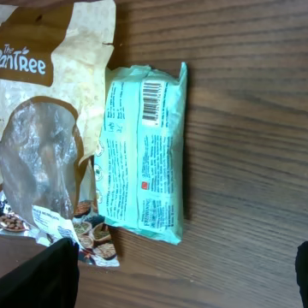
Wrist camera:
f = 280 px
In this photo, of the mint-green packet at (140, 154) and point (0, 117), the one closer to the camera is the mint-green packet at (140, 154).
distance from point (98, 164) to point (302, 233) is roughly 15.4cm
From where the picture was taken, point (28, 211) is about 26.4cm away.
The distance of point (28, 211) from point (269, 212) is about 20.7cm.
Relative to the camera, point (302, 233) sits at a depth of 17.3cm.
Point (269, 212) sits 18.1cm from the camera.
As for point (276, 238) and point (54, 109), the farther away is point (54, 109).
As far as I can tell, point (98, 164) is 21.8cm from the camera.
